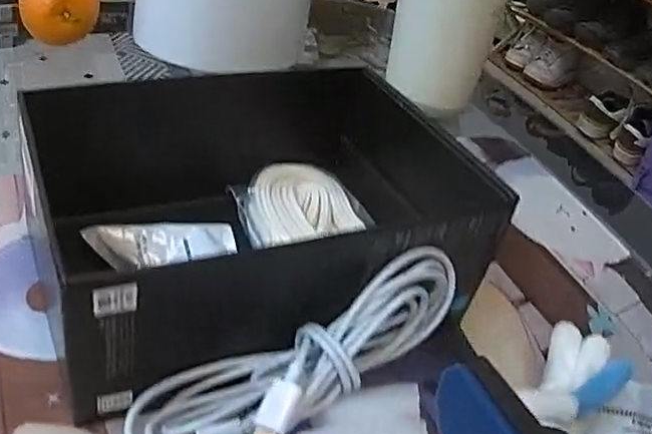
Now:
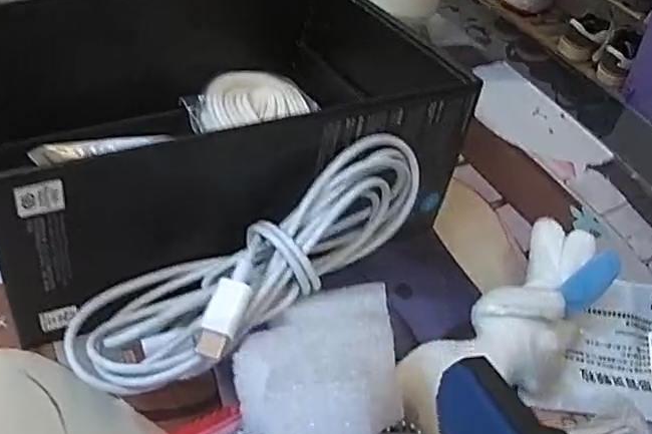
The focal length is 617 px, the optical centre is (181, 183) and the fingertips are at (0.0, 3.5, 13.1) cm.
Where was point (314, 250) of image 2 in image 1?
[357, 351]
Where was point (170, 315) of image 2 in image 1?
[225, 410]
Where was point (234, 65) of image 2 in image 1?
[280, 157]
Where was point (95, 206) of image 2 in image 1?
[160, 303]
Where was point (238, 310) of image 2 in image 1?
[289, 409]
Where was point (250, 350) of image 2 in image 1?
out of view
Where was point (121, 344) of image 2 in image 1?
out of view
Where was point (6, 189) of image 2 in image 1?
[85, 290]
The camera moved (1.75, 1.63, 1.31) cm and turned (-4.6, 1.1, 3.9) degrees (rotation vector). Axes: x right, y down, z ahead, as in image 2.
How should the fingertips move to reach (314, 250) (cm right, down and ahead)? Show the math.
Same point in image 1: (357, 351)
Lens distortion: too large to triangulate
Depth by eye ≈ 20.5 cm
Right of the camera = (x − centre x) × depth ÷ focal length = (314 − 181) × 20.5 ÷ 617 = 4.4 cm
Down from the camera = (y − centre y) × depth ÷ focal length = (250 − 183) × 20.5 ÷ 617 = 2.2 cm
From the fingertips = (right, down, depth) − fingertips = (4.4, 2.2, 20.5) − (0.0, 3.5, 13.1) = (4.4, -1.3, 7.4) cm
Between the fingers? no
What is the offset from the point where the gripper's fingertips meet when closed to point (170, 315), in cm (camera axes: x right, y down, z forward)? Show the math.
Same point in image 1: (225, 410)
Lens distortion: too large to triangulate
Depth by eye ≈ 18.3 cm
Right of the camera = (x − centre x) × depth ÷ focal length = (170 − 181) × 18.3 ÷ 617 = -0.3 cm
Down from the camera = (y − centre y) × depth ÷ focal length = (315 − 183) × 18.3 ÷ 617 = 3.9 cm
From the fingertips = (right, down, depth) − fingertips = (-0.3, 3.9, 18.3) − (0.0, 3.5, 13.1) = (-0.3, 0.4, 5.2) cm
Between the fingers? no
